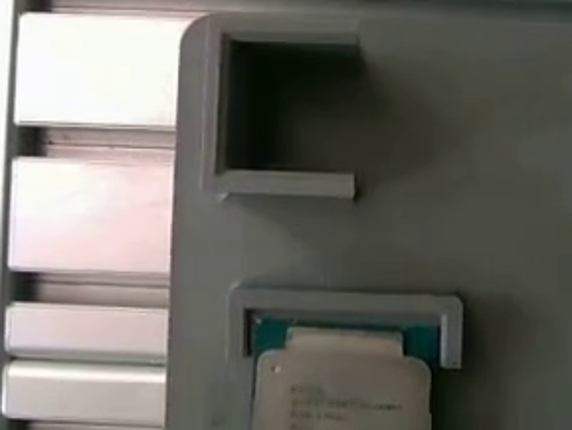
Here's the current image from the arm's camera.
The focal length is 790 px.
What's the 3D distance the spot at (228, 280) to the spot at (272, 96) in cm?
My estimate is 5.0 centimeters.

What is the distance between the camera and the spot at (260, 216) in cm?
Its depth is about 20.7 centimeters.

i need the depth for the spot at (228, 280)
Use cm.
The camera is 20.8 centimeters from the spot at (228, 280).

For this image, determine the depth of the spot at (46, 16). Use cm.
The spot at (46, 16) sits about 21.8 centimeters away.

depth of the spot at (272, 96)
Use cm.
The depth is 20.7 centimeters.

